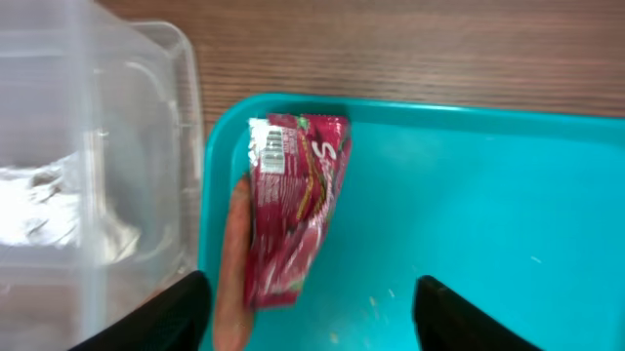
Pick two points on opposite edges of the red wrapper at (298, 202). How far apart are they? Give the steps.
Physical span ≈ 12.2 cm
Opposite edges: (295, 301), (301, 115)
Span in the image = √((301 − 295)² + (301 − 115)²) = 186 px
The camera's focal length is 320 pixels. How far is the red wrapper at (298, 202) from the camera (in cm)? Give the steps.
Depth = focal length × physical span ÷ span in the image = 320 × 12.2 ÷ 186 = 21.0 cm
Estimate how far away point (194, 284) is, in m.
0.084
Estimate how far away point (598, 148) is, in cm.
19.9
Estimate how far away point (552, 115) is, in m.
0.189
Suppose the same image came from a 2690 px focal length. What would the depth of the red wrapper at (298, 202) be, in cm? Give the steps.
Depth = focal length × physical span ÷ span in the image = 2690 × 12.2 ÷ 186 = 176.4 cm
